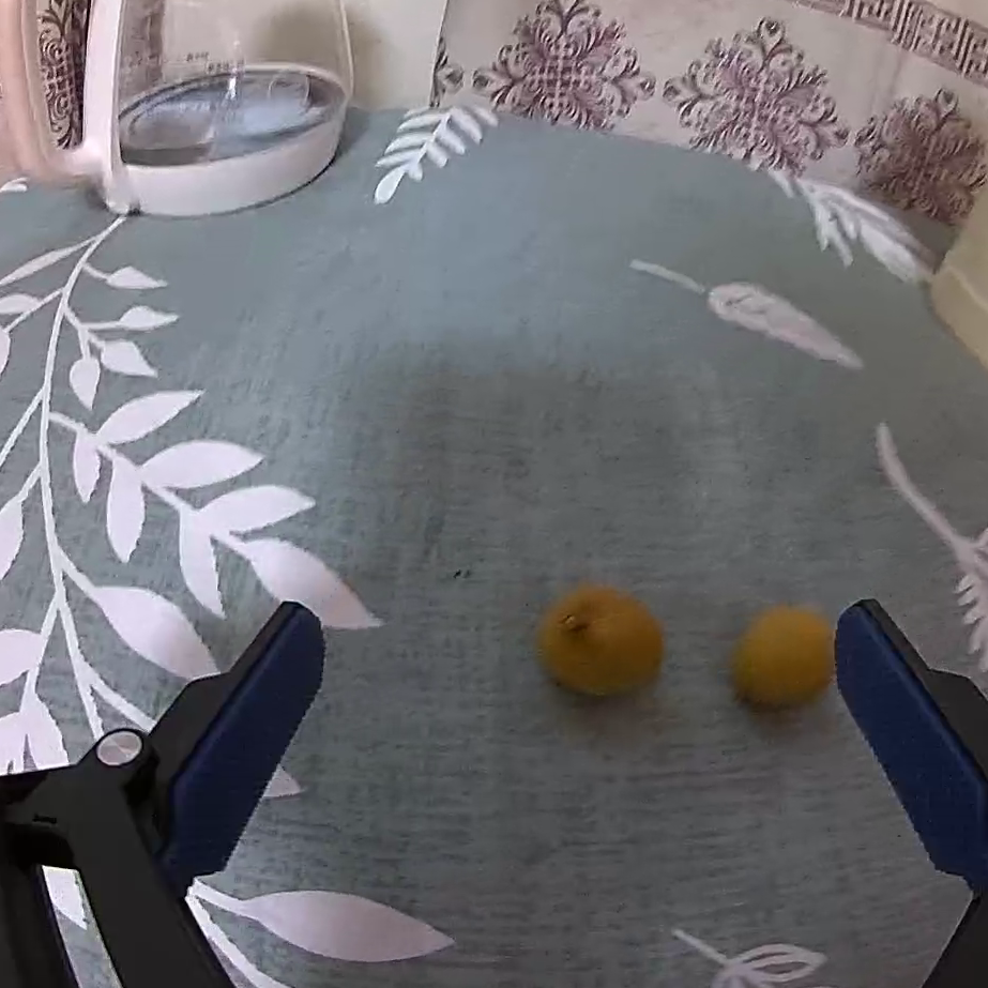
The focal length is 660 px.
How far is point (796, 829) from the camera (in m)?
0.13
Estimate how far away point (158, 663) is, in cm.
13.0
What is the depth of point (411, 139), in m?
0.36
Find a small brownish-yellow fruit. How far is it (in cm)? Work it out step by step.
Position in the image: (601, 641)
Endpoints: (538, 641), (663, 641)
Size in the image = 663 − 538 = 125 px
Real size ≈ 2.9 cm
Distance from the camera = focal length × real size / size in the image = 660 × 2.9 / 125 = 15.3 cm
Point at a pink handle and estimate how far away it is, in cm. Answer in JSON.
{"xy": [42, 157], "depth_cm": 20.8}
